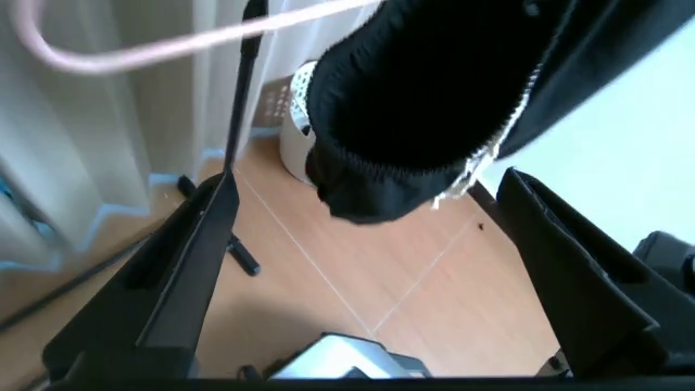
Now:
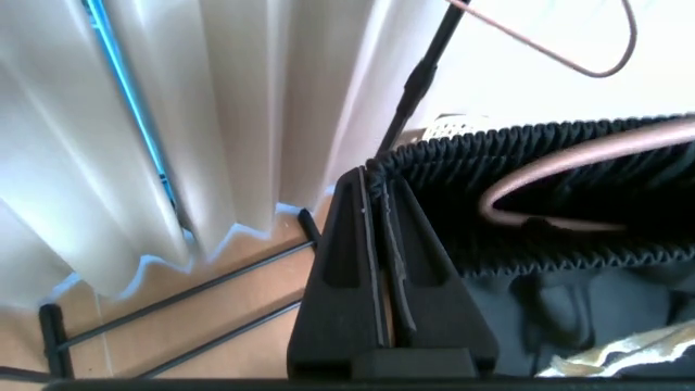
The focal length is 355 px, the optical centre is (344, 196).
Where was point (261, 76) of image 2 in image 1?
[80, 27]
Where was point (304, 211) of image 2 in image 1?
[183, 178]
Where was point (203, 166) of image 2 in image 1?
[36, 143]
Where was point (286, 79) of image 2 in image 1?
[116, 31]
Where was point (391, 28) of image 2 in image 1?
out of view
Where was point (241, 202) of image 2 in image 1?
[102, 179]
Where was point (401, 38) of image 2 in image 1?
out of view
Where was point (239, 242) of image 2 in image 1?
[113, 223]
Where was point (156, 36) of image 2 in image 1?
out of view
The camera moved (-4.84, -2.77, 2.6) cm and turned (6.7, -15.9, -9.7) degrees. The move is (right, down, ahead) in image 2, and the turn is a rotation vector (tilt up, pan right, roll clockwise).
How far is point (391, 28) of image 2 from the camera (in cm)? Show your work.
Match in image 1: out of view, so can't triangulate
Depth ≈ 70.0 cm
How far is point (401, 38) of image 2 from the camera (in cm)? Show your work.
Match in image 1: out of view, so can't triangulate
Depth ≈ 74.8 cm
